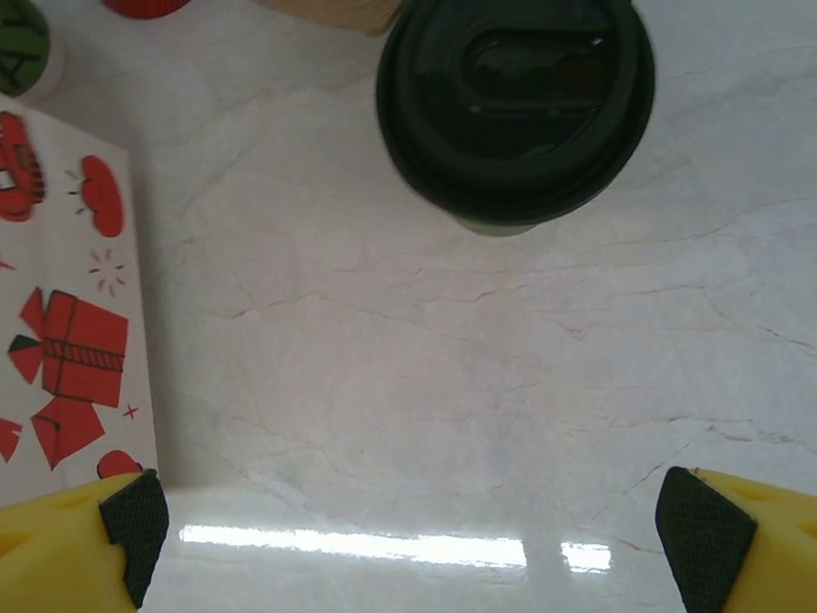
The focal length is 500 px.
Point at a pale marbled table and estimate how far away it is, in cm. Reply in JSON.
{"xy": [421, 370], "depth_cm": 27.2}
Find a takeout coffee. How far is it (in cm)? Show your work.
Pixel: (513, 107)
Edge pixels: (377, 113), (650, 113)
Size in the image = 650 - 377 = 273 px
Physical size ≈ 8.5 cm
Depth = focal length · physical size / size in the image = 500 · 8.5 / 273 = 15.6 cm
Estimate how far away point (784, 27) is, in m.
0.250
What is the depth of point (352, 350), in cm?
27.9
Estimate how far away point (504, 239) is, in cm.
26.8
